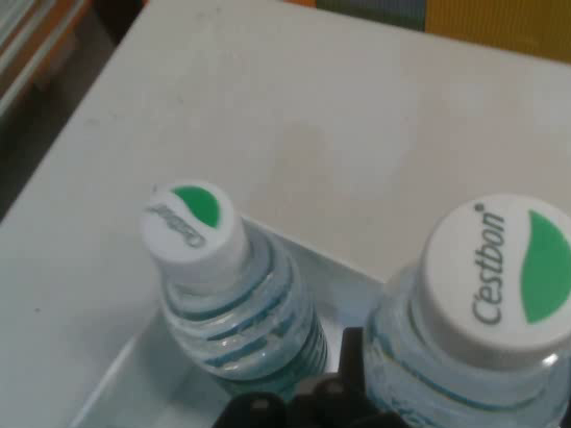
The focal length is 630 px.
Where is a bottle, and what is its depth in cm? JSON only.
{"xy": [237, 304], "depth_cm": 23.3}
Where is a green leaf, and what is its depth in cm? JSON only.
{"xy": [202, 203], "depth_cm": 21.1}
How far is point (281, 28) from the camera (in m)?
0.504
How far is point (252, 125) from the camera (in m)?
0.463
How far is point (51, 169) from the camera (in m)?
0.457
